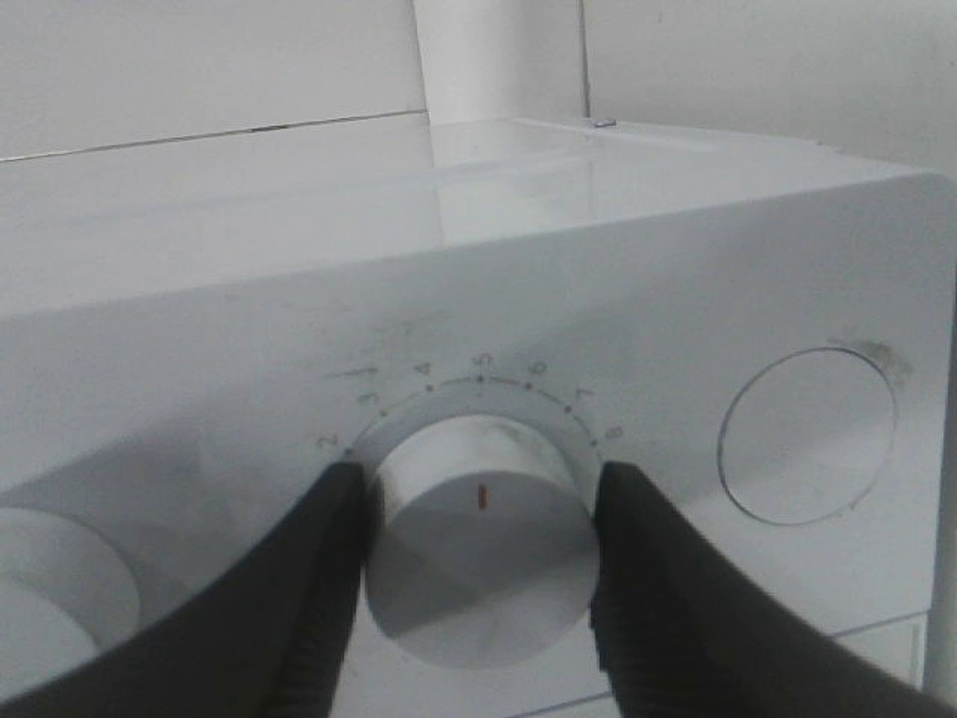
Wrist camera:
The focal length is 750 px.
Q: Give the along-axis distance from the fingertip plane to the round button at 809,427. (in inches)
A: 0.4 inches
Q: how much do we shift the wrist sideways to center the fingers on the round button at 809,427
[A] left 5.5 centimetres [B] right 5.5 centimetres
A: [B] right 5.5 centimetres
